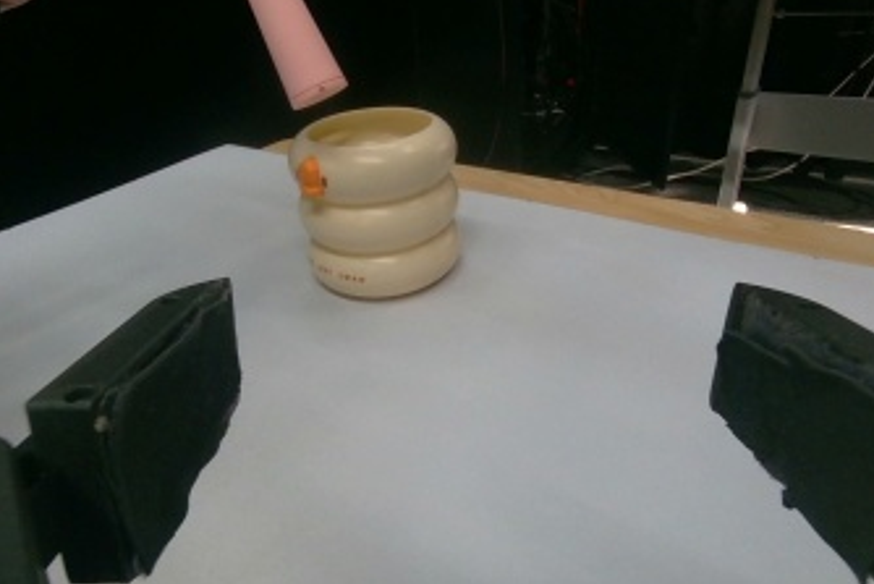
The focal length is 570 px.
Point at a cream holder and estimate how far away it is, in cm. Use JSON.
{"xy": [370, 155], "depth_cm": 31.1}
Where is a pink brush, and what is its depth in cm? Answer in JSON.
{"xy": [312, 77], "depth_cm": 27.3}
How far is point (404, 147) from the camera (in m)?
0.315
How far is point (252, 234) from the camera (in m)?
0.461
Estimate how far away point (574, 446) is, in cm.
24.7
